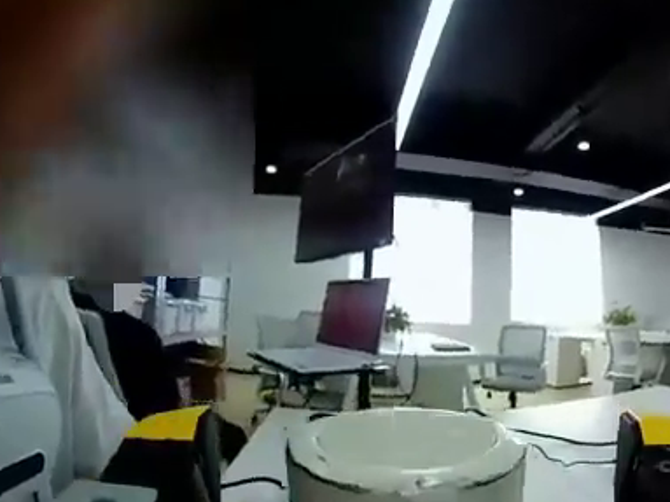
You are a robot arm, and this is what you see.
Operator: Does the point at (529, 298) fall at a range of less than 2.2 metres from the camera?
Robot: nope
Operator: How far apart, point to point, are the point at (529, 298) and the point at (464, 102) in m?
Robot: about 3.07 metres
Operator: How far back from the lens is the point at (527, 91) in m?
Robot: about 2.75 metres
Operator: From this vantage point, how far off is the point at (272, 273) in m?
Robot: about 4.64 metres
Operator: Estimate the real-world distance between the point at (574, 200) and the point at (527, 91). Give it in m.
Robot: about 2.98 metres
Operator: Give me the depth of the point at (583, 382). Give it in m.
Robot: about 3.69 metres
Operator: What's the camera's distance to the point at (574, 200) in m?
Robot: about 4.84 metres
Operator: Please verify whether the lens is less than 7 metres from the point at (665, 322).
Robot: yep
